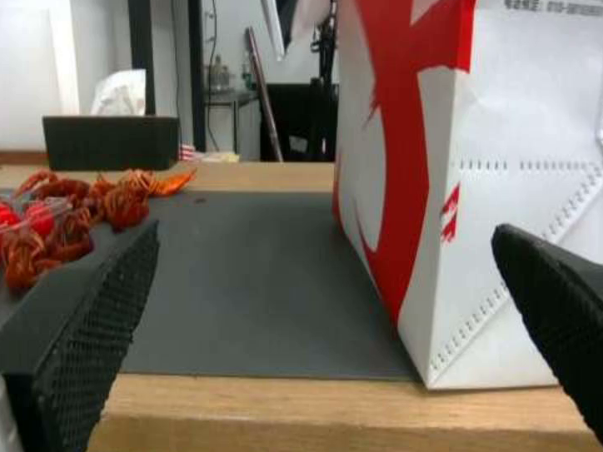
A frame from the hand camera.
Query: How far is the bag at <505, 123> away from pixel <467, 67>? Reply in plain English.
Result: Measured in 3D, the distance from the bag at <505, 123> to pixel <467, 67> is 3.0 cm.
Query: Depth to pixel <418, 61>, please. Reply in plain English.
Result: The photo places pixel <418, 61> at a depth of 21.9 cm.
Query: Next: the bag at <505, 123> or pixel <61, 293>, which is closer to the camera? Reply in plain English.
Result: Between the bag at <505, 123> and pixel <61, 293>, the one more in the foreground is pixel <61, 293>.
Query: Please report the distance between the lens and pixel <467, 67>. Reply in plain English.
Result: Seen from the camera, pixel <467, 67> lies at a depth of 19.2 cm.
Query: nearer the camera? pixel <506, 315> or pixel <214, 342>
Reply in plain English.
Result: Comparing pixel <506, 315> and pixel <214, 342>, the smaller distance from the camera belongs to pixel <506, 315>.
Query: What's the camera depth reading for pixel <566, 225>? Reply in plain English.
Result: From the viewpoint of this photo, pixel <566, 225> is 21.6 cm away.
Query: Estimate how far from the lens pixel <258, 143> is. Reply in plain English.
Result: The camera is separated from pixel <258, 143> by 268.3 cm.
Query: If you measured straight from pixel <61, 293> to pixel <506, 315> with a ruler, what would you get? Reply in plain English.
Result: The distance of pixel <61, 293> from pixel <506, 315> is about 21.1 cm.
